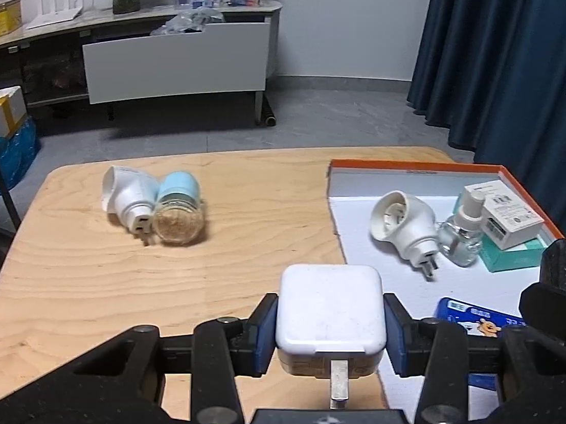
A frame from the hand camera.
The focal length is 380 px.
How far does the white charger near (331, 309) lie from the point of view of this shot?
13.1 cm

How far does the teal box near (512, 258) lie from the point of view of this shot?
34.4 cm

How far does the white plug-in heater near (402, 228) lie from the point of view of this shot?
33.2 cm

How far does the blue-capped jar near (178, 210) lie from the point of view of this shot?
31.7 cm

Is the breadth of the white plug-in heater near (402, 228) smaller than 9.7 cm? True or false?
True

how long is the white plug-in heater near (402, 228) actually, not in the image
7.4 cm

